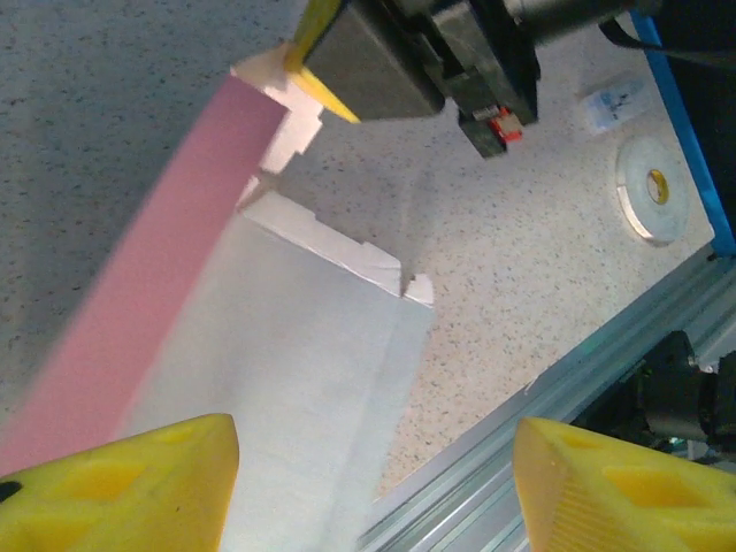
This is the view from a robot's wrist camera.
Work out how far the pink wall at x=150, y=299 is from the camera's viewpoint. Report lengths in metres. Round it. 0.15 m
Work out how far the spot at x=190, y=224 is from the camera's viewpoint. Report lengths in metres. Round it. 0.15 m
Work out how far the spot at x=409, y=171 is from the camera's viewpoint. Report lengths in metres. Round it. 0.36 m
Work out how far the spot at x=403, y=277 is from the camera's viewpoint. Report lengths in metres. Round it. 0.34 m
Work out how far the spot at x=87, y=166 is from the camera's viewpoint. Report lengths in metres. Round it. 0.26 m
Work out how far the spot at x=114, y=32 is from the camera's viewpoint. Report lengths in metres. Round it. 0.27 m
